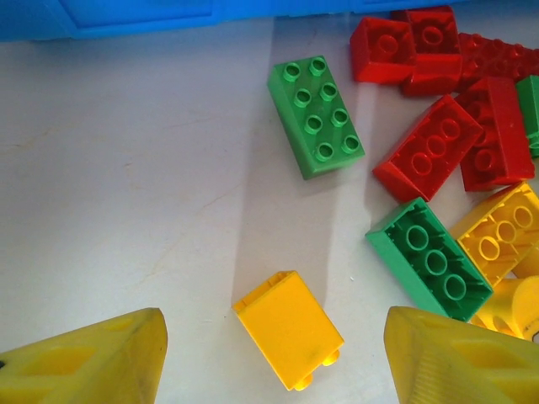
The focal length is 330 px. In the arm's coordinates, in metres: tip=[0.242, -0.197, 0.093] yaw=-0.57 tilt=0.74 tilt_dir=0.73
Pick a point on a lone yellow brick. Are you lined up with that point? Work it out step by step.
Lone yellow brick: pixel (289, 328)
Spot straight below the gripper: (248, 313)
Gap right in the image ≈ 0.017 m
Gap up in the image ≈ -0.006 m
Image right, in the arm's axes = (cos(yaw), sin(yaw)) = (cos(-0.57), sin(-0.57)) = (0.842, -0.540)
Image up, in the arm's axes = (-sin(yaw), cos(yaw)) = (0.540, 0.842)
Move = gap right × image right + gap up × image up = 0.017 × (0.842, -0.540) + (-0.006) × (0.540, 0.842) = (0.011, -0.014) m
Target = tip + move = (0.242, -0.197) + (0.011, -0.014) = (0.253, -0.211) m
Distance to move = √(0.011² + (-0.014)²) = 0.018 m
Lined up (within 0.02 m)? 0.018 < 0.02, so yes
